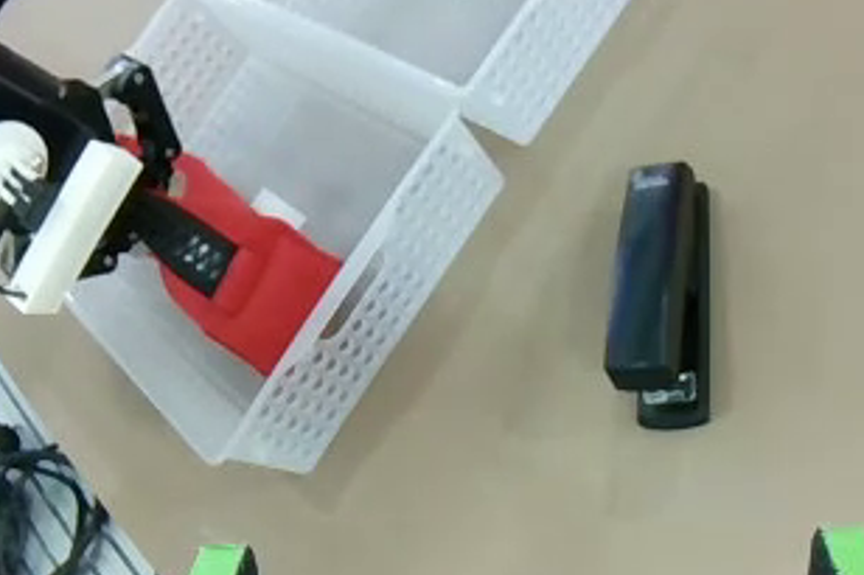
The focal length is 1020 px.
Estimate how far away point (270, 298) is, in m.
0.49
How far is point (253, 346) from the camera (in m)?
0.50
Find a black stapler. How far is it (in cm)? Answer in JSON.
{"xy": [660, 329], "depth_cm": 41.2}
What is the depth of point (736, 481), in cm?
42.7
